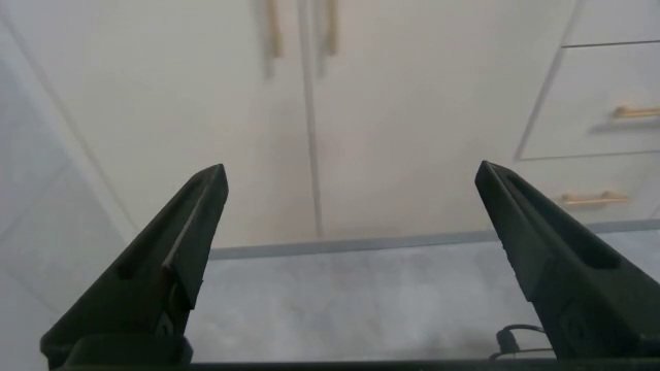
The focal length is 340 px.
Depth estimate for the spot at column 259, row 127, please. Reply in plain English.
=> It's 59.8 centimeters away.
Looking at this photo, what's the depth of the spot at column 525, row 137? Reply in plain English.
=> I'd say 63.6 centimeters.
Work out how far the spot at column 199, row 89 is from the camera's viewpoint. Reply in plain English.
=> About 54.6 centimeters from the camera.
Which is the more faraway one, the spot at column 73, row 19 or the spot at column 501, row 82? Reply in plain English.
=> The spot at column 501, row 82 is farther.
Work out how far the spot at column 192, row 143 is from the camera's viewpoint. Reply in plain English.
=> Depth: 61.9 centimeters.
Depth to the spot at column 542, row 57, please. Reply in plain English.
=> 53.1 centimeters from the camera.
